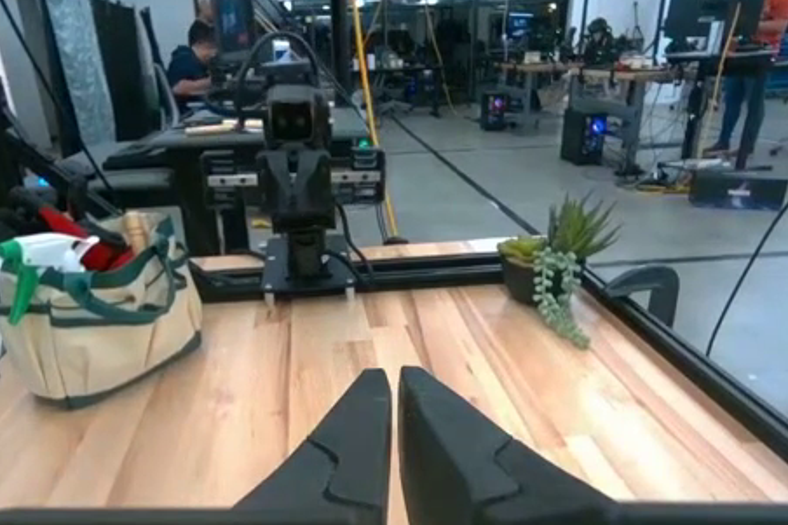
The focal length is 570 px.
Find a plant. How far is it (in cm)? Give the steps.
Position in the image: (579, 236)
Edge pixels: (584, 197), (584, 262)
Size in the image = 262 − 197 = 65 px
Real size ≈ 7.9 cm
Distance from the camera = focal length × real size / size in the image = 570 × 7.9 / 65 = 69.3 cm
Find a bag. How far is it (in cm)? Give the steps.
Position in the image: (110, 325)
Edge pixels: (7, 351), (190, 277)
Size in the image = √((190 − 7)² + (351 − 277)²) = 197 px
Real size ≈ 18.0 cm
Distance from the camera = focal length × real size / size in the image = 570 × 18.0 / 197 = 52.1 cm
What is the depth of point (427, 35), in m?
6.241
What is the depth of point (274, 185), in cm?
53.7
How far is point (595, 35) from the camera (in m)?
5.193
